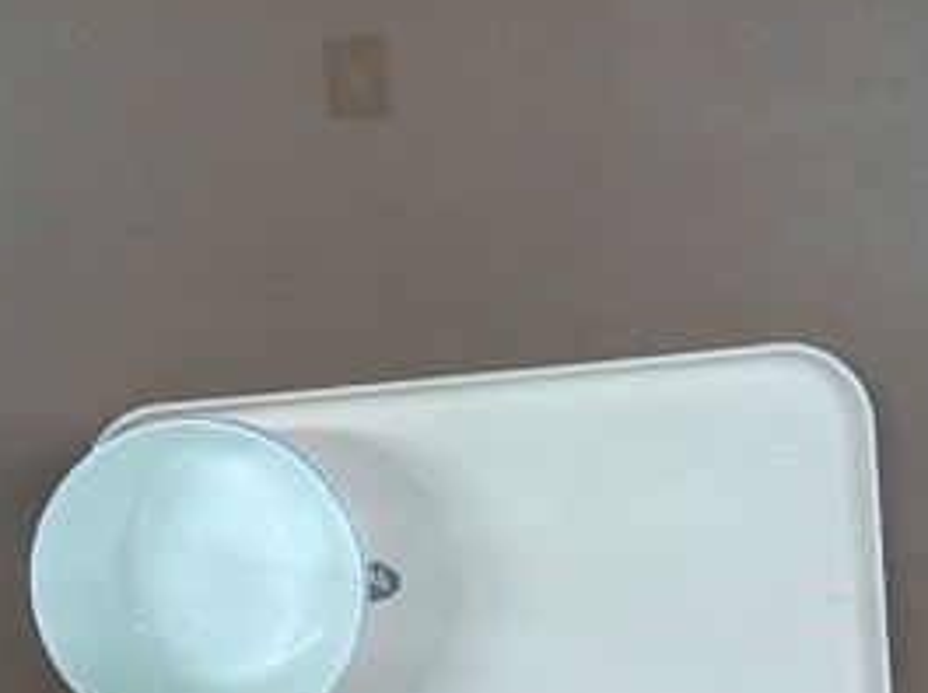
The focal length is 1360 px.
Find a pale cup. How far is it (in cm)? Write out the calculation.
Position in the image: (201, 586)
Endpoints: (33, 582), (365, 582)
Span in the image = 365 - 33 = 332 px
Actual span ≈ 11.8 cm
Depth = focal length * actual span / span in the image = 1360 * 11.8 / 332 = 48.3 cm
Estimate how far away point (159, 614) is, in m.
0.521
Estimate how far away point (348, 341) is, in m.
0.526
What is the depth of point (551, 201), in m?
0.518
